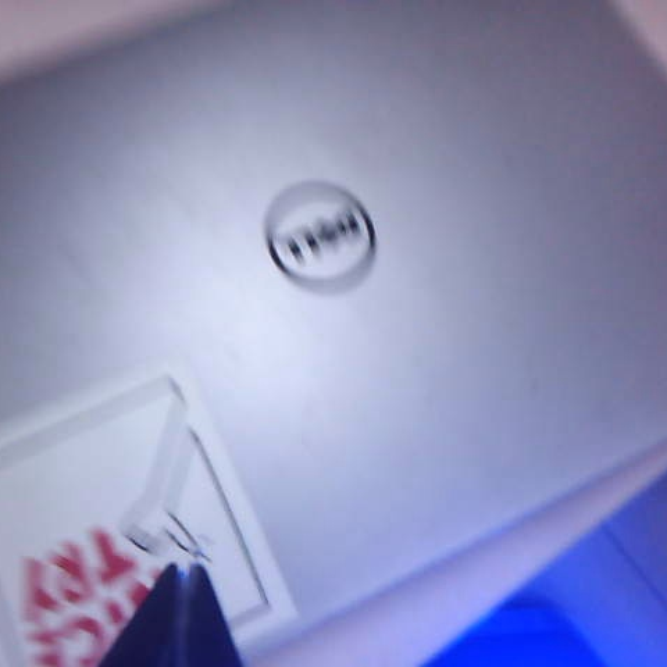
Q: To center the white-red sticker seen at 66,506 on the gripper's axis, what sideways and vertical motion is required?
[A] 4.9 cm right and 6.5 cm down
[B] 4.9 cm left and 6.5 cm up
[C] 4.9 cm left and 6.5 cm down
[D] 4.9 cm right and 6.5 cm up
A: C
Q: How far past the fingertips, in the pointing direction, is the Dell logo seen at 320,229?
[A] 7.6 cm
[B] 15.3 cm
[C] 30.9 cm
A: B
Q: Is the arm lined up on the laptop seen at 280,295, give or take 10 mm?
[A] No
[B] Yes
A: A
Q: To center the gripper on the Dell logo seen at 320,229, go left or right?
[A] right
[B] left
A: A
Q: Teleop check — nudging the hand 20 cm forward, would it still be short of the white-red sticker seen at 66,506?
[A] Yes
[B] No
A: B
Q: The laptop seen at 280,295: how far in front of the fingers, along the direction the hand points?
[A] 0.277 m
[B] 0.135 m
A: B
